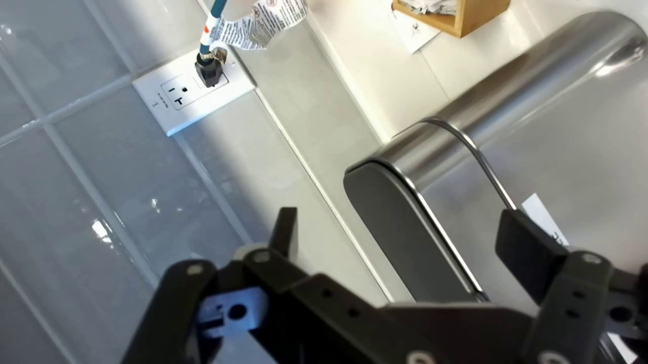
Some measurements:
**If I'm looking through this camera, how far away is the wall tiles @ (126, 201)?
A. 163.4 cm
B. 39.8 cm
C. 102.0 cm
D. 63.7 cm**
B

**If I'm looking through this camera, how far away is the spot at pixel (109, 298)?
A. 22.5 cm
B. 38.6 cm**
B

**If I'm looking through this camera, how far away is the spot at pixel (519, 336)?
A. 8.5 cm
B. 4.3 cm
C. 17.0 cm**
A

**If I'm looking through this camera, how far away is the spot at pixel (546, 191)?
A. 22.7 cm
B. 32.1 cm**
A

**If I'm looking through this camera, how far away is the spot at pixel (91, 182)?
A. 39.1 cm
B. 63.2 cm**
A

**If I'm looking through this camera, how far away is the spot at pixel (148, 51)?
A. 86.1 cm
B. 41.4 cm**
B

